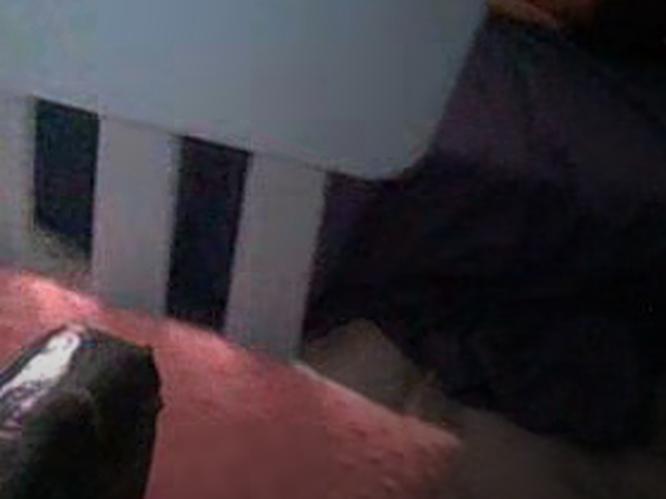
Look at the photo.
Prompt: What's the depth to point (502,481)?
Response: Around 951 mm.

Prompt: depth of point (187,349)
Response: It's roughly 551 mm from the lens.

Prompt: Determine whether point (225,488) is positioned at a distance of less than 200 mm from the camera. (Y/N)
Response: N

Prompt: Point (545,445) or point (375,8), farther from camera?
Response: I think point (545,445).

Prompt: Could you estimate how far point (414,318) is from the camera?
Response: Looks like 1050 mm.

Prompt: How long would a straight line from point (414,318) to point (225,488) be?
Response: 584 mm

